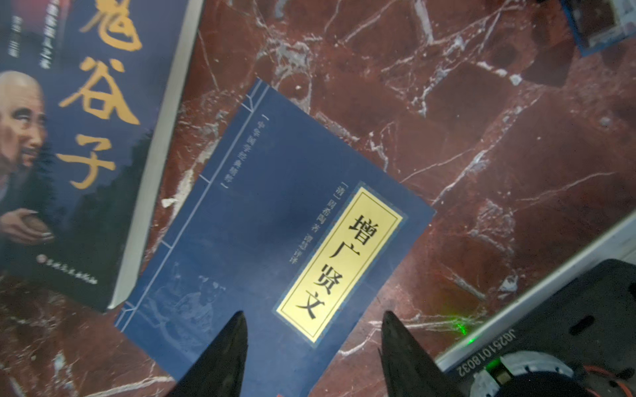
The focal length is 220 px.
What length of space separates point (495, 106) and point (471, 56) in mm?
32

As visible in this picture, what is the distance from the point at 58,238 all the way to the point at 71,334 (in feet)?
0.26

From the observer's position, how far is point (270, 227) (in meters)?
0.14

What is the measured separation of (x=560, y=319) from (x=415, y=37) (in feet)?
0.62

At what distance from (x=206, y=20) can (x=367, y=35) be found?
0.10m

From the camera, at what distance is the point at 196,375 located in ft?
0.21

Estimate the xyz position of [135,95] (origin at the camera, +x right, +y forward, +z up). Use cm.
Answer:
(-10.4, 13.2, 5.5)

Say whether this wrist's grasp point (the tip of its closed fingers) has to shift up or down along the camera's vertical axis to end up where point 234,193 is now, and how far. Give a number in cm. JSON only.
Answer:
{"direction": "up", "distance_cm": 5.2}

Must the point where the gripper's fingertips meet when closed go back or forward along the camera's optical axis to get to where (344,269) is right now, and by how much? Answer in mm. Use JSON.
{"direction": "forward", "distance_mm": 45}

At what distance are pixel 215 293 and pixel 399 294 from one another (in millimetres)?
124

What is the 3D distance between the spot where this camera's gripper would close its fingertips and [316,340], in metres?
0.06

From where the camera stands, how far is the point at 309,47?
0.14m

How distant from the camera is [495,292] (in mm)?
149

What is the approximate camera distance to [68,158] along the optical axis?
5.46 inches

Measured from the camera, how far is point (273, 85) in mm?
143

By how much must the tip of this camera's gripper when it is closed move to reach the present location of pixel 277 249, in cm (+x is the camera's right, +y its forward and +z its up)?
(-2.3, 4.7, 1.8)

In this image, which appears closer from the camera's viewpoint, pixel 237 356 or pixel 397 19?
pixel 237 356

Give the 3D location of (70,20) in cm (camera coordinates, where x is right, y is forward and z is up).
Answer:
(-14.1, 12.9, 9.5)

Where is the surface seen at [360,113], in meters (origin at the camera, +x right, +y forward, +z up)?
(0.031, 0.142, 0.048)

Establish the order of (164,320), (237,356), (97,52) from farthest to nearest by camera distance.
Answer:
(164,320) → (97,52) → (237,356)

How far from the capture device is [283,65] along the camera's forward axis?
14.1 centimetres

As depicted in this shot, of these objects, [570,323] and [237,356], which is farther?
[570,323]

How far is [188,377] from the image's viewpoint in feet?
0.21

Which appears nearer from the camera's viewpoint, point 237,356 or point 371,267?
point 237,356

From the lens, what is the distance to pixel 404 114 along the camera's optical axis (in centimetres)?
14.1

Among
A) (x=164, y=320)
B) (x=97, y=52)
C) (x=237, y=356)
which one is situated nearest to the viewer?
(x=237, y=356)
